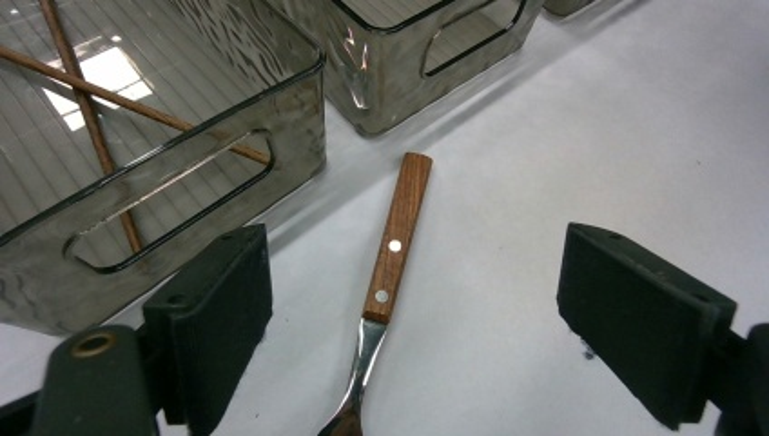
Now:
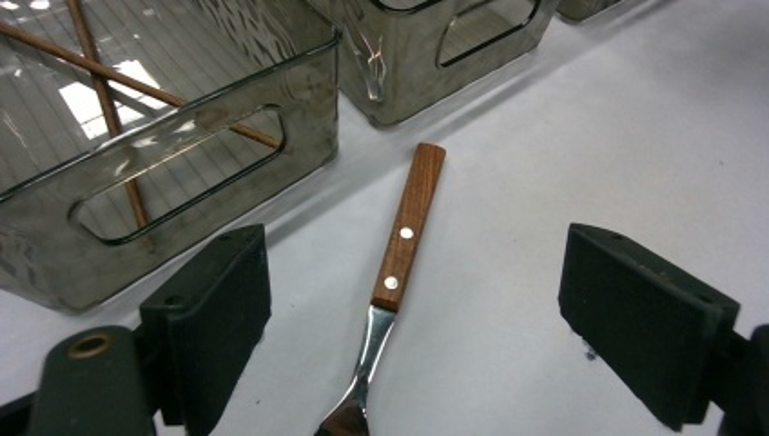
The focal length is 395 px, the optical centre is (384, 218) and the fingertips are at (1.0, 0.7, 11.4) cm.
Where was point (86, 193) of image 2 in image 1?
[81, 228]
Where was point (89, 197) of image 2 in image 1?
[85, 230]
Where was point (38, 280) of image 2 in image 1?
[38, 310]
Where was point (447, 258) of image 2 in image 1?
[435, 267]
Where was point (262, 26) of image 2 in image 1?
[245, 38]
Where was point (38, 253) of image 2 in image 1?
[38, 287]
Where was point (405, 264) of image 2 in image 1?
[394, 276]
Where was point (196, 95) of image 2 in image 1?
[184, 112]
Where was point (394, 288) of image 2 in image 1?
[384, 301]
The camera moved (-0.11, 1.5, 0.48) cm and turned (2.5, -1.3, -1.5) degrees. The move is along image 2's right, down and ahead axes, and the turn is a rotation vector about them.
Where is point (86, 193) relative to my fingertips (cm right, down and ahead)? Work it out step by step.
Same point in image 1: (81, 228)
Lens distortion: small
With the camera's turn undone = (81, 228) rotated by (-2.5, 1.3, 1.5) degrees = (94, 237)
Disparity in y = 237 - 193 = 44 px
Pixels from centre = 237 - 218 = 19 px
Depth = (focal length * move down - pixels from centre * move ahead) / disparity = (395 * 1.5 - 19 * 0.48) / 44 = (592.5 - 9.12) / 44 = 583.38 / 44 = 13.3 cm
Right of the camera = (x - centre x) * depth / focal length = (86 - 384) * 13.3 / 395 = -10.0 cm
Down from the camera = (y - centre y) * depth / focal length = (193 - 218) * 13.3 / 395 = -0.8 cm
From the fingertips = (right, down, depth) - fingertips = (-10.0, -0.8, 13.3) - (1.0, 0.7, 11.4) = (-11.0, -1.5, 1.9) cm
Between the fingers? no
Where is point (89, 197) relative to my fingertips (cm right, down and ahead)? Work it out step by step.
Same point in image 1: (85, 230)
Lens distortion: small
With the camera's turn undone = (85, 230) rotated by (-2.5, 1.3, 1.5) degrees = (98, 239)
Disparity in y = 239 - 197 = 42 px
Pixels from centre = 239 - 218 = 21 px
Depth = (focal length * move down - pixels from centre * move ahead) / disparity = (395 * 1.5 - 21 * 0.48) / 42 = (592.5 - 10.08) / 42 = 582.42 / 42 = 13.9 cm
Right of the camera = (x - centre x) * depth / focal length = (89 - 384) * 13.9 / 395 = -10.4 cm
Down from the camera = (y - centre y) * depth / focal length = (197 - 218) * 13.9 / 395 = -0.7 cm
From the fingertips = (right, down, depth) - fingertips = (-10.4, -0.7, 13.9) - (1.0, 0.7, 11.4) = (-11.4, -1.4, 2.5) cm
Between the fingers? no
